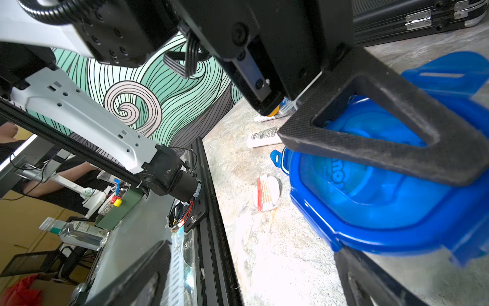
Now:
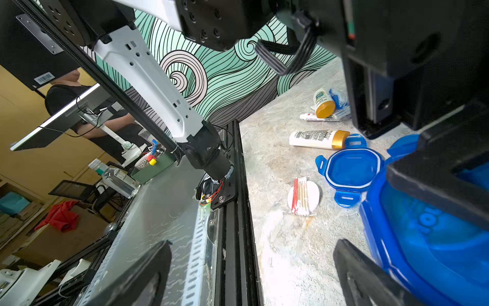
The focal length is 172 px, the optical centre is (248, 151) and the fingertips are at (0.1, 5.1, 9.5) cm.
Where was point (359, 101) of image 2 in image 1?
[243, 87]
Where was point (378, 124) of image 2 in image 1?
[267, 101]
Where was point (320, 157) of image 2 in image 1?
[274, 152]
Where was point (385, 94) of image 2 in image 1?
[256, 76]
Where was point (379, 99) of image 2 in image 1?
[252, 80]
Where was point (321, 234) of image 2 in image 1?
[285, 223]
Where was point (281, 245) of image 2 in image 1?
[254, 245]
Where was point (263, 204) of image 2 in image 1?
[233, 211]
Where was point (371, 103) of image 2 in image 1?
[250, 85]
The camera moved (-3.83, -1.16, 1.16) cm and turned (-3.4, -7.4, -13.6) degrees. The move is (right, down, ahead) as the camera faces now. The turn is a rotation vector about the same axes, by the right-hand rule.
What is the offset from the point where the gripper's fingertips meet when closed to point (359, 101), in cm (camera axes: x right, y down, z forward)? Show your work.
In image 1: (243, 87)
Lens distortion: small
With the camera's turn undone = (243, 87) rotated by (3.4, 7.4, 13.6) degrees = (282, 78)
Parallax in x = 282 - 359 = -77 px
Pixels from centre = 282 - 248 = 34 px
Depth = (focal length * move right - pixels from centre * move ahead) / parallax = (172 * (-3.83) - 34 * 1.16) / (-77) = (-658.76 - 39.44) / (-77) = -698.2 / (-77) = 9.1 cm
Right of the camera: about 5.8 cm
Down from the camera: about -2.4 cm
Offset = (right, down, depth) - fingertips = (5.8, -2.4, 9.1) - (0.1, 5.1, 9.5) = (5.7, -7.5, -0.4) cm
If I closed now, would that point be between the fingertips? no
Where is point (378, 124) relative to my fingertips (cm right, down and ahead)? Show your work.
In image 1: (267, 101)
Lens distortion: small
With the camera's turn undone = (267, 101) rotated by (3.4, 7.4, 13.6) degrees = (303, 97)
Parallax in x = 303 - 378 = -75 px
Pixels from centre = 303 - 248 = 55 px
Depth = (focal length * move right - pixels from centre * move ahead) / parallax = (172 * (-3.83) - 55 * 1.16) / (-75) = (-658.76 - 63.8) / (-75) = -722.56 / (-75) = 9.6 cm
Right of the camera = (x - centre x) * depth / focal length = (378 - 248) * 9.6 / 172 = 7.3 cm
Down from the camera = (y - centre y) * depth / focal length = (124 - 151) * 9.6 / 172 = -1.5 cm
Offset = (right, down, depth) - fingertips = (7.3, -1.5, 9.6) - (0.1, 5.1, 9.5) = (7.2, -6.6, 0.1) cm
If I closed now, would that point be between the fingertips? no
